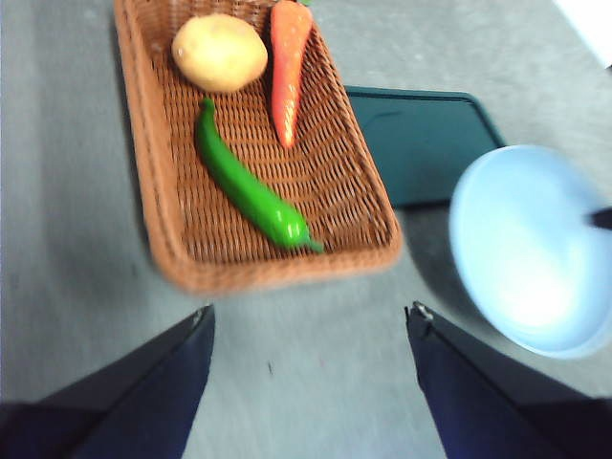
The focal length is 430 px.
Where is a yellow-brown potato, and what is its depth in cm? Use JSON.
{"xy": [220, 53], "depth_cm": 36.9}
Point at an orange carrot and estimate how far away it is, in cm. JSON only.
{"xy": [290, 67], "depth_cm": 40.9}
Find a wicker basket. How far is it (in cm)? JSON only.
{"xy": [144, 142], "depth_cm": 31.2}
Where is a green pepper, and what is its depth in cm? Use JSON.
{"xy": [250, 182], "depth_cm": 35.3}
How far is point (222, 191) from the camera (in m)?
0.371
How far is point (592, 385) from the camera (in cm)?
44.6
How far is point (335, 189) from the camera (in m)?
0.391
